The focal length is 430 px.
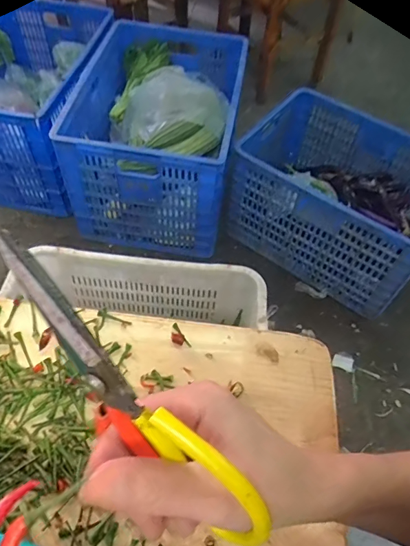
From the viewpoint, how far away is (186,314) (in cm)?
119.1

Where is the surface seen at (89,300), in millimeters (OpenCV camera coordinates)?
(-313, 74, 1170)

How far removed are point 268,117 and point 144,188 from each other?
0.520 m

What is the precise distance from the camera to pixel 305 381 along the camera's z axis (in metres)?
0.409

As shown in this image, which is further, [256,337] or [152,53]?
[152,53]

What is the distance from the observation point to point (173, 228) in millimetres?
1352

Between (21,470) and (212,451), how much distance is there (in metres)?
0.226

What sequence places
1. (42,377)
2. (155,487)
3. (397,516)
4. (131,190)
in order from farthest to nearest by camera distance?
1. (131,190)
2. (42,377)
3. (397,516)
4. (155,487)

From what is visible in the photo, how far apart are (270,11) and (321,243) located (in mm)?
1013

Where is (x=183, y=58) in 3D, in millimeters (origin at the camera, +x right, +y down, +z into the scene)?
(-77, -765, 1531)

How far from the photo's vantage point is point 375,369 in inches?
48.81

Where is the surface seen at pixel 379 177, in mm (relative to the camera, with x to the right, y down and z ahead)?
(607, -332, 1498)

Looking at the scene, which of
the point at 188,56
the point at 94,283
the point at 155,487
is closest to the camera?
the point at 155,487

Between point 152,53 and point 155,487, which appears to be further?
point 152,53

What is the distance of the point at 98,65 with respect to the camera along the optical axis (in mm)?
1368

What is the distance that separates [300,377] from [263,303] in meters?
0.577

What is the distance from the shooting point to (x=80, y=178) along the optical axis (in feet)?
4.082

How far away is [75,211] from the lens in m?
1.392

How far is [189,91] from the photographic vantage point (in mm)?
1397

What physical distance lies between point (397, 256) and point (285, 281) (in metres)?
0.424

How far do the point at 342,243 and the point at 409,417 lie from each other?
49.2cm

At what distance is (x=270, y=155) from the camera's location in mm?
1512

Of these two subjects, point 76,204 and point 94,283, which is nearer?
point 94,283
